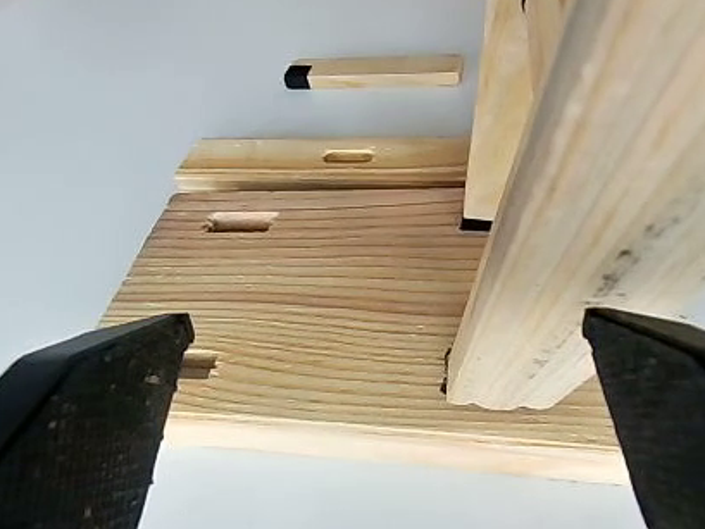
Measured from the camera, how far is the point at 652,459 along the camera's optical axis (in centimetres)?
7.3

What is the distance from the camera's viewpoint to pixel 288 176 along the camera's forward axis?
30.1 cm

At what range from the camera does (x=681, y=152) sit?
0.244ft

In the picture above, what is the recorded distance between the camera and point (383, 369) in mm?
198

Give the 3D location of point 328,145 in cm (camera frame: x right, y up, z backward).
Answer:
(-1.4, 7.0, -31.3)

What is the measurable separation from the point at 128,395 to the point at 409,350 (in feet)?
0.451

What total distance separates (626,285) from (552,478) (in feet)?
0.388

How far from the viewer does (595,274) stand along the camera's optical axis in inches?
3.86

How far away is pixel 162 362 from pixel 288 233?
17.1cm

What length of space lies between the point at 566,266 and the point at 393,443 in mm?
115

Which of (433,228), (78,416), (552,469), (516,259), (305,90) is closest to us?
(78,416)

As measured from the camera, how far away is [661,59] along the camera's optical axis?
0.068 m

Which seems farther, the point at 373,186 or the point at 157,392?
the point at 373,186

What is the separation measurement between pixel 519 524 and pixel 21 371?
171mm

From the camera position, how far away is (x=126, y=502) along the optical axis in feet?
0.248

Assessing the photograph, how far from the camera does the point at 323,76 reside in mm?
390

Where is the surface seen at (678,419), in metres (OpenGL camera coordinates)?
(0.043, -0.021, -0.068)

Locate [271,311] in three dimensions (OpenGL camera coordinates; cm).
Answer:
(-3.5, -2.0, -22.5)

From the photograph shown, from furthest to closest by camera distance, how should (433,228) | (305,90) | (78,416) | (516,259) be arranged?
(305,90) → (433,228) → (516,259) → (78,416)

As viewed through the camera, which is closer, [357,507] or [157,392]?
[157,392]

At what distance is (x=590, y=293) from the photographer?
0.338 feet

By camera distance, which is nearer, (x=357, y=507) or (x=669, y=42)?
(x=669, y=42)

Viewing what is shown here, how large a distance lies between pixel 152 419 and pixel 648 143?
0.282ft
